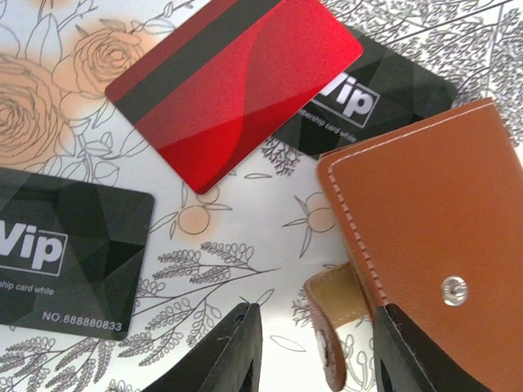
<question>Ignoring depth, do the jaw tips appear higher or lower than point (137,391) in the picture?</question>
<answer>Higher</answer>
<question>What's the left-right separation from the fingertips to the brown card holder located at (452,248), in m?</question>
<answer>Right by 0.042 m</answer>
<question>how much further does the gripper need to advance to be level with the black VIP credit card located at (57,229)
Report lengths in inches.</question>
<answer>Approximately 1.4 in</answer>
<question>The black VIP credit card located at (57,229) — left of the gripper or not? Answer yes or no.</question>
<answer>Yes</answer>
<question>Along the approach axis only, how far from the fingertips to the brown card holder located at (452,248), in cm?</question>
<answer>Approximately 2.2 cm</answer>
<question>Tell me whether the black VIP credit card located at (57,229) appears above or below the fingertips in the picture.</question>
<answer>Above</answer>
